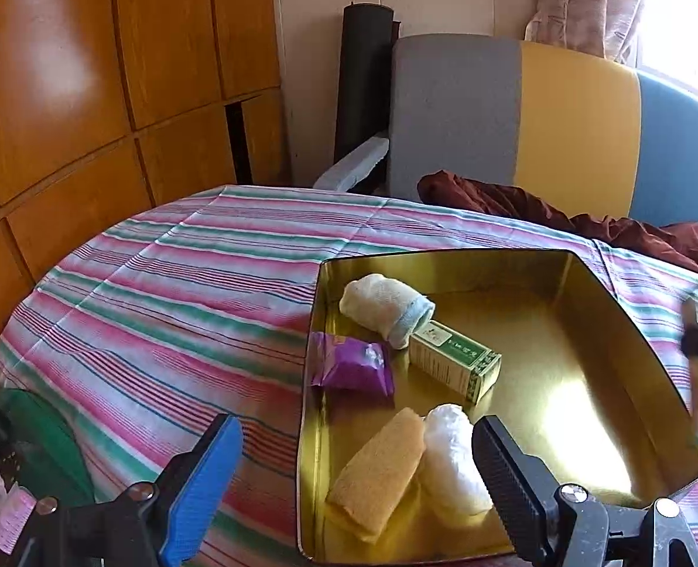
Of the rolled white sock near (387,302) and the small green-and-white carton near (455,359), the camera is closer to the small green-and-white carton.
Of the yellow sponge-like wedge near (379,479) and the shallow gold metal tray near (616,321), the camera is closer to the yellow sponge-like wedge.
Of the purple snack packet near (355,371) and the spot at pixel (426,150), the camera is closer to the purple snack packet near (355,371).
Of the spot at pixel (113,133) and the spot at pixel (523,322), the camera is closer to the spot at pixel (523,322).
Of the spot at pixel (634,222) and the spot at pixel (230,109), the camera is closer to the spot at pixel (634,222).
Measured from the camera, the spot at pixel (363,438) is 0.236 metres away.
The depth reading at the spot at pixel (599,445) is 0.204 metres.
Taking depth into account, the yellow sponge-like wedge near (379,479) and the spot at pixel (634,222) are 0.578 metres apart.
